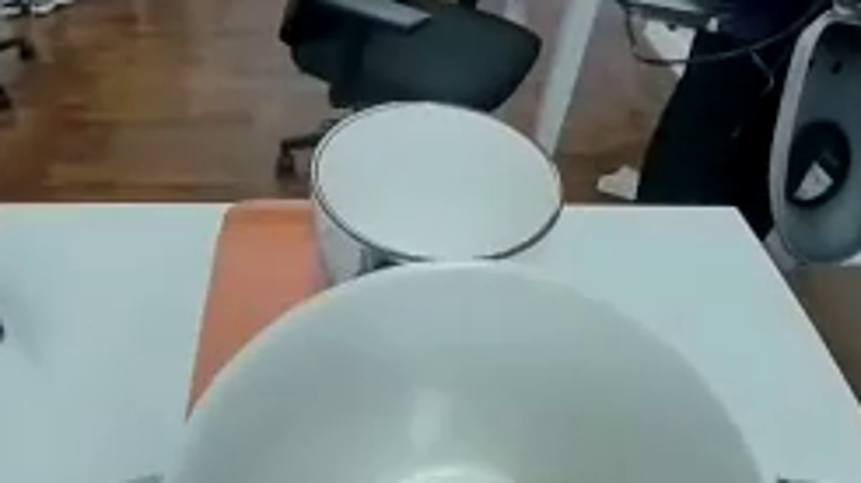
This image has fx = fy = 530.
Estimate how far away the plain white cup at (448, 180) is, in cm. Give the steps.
Actual size ≈ 7.6 cm
Edges: (314, 200), (556, 164)
Size in pixels = √((556 - 314)² + (200 - 164)²) = 245 px
Distance = focal length · actual size / size in pixels = 530 · 7.6 / 245 = 16.4 cm
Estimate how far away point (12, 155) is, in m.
1.573
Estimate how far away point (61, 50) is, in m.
2.093
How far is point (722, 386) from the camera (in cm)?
31.1
